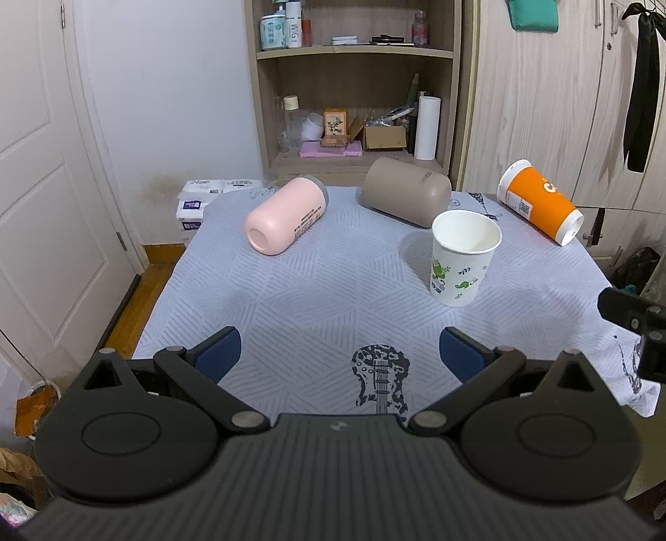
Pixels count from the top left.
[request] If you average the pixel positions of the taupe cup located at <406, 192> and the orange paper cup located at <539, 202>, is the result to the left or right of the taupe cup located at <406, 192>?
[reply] Right.
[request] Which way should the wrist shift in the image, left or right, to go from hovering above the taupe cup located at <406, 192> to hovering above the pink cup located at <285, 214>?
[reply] Left.
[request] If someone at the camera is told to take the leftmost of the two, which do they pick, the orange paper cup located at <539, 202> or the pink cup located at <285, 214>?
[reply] The pink cup.
